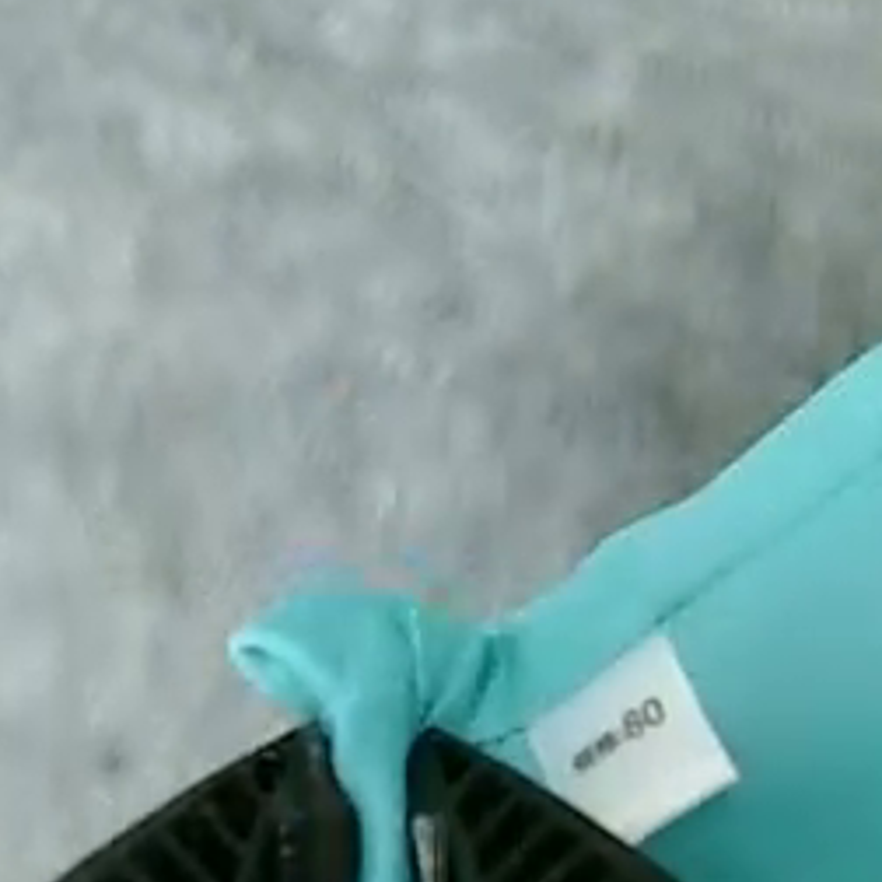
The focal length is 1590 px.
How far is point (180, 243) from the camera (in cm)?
15.2
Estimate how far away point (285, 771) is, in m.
0.124
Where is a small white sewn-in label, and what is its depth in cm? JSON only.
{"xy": [631, 733], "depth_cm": 13.8}
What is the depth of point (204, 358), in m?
0.156
